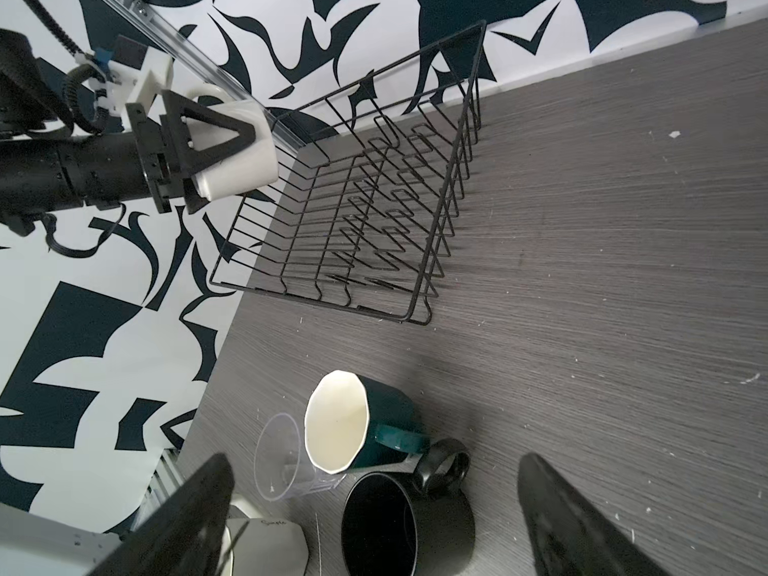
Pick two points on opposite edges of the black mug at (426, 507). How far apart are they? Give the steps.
Physical size ≈ 11.5 cm
Edge pixels: (345, 507), (470, 507)
Apparent size = 470 - 345 = 125 px
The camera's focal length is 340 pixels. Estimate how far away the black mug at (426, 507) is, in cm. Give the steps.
Depth = focal length × physical size / apparent size = 340 × 11.5 / 125 = 31.3 cm
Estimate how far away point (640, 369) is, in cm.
28.0
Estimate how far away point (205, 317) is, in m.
0.747
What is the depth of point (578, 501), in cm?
7.3
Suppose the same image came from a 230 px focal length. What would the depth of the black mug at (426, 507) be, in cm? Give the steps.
Depth = focal length × physical size / apparent size = 230 × 11.5 / 125 = 21.2 cm
